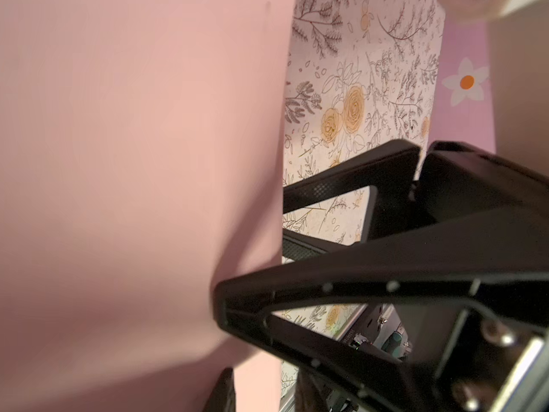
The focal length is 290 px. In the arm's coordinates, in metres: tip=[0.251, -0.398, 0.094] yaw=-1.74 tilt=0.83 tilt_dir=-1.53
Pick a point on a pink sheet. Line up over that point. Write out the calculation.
Pink sheet: pixel (76, 80)
Going straight down, the gripper lands at: (142, 287)
Gap right in the picture ~ -0.037 m
Gap up in the picture ~ 0.083 m
Picture right, in the arm's axes = (cos(yaw), sin(yaw)) = (cos(-1.74), sin(-1.74)) = (-0.168, -0.986)
Picture up, in the arm's axes = (-sin(yaw), cos(yaw)) = (0.986, -0.168)
Move = gap right * picture right + gap up * picture up = -0.037 * (-0.168, -0.986) + 0.083 * (0.986, -0.168) = (0.088, 0.023) m
Target = tip + move = (0.251, -0.398) + (0.088, 0.023) = (0.339, -0.375) m
Length of the move = sqrt(0.088**2 + 0.023**2) = 0.091 m
Lined up to begin with (within 0.02 m)? 0.091 >= 0.02, so no
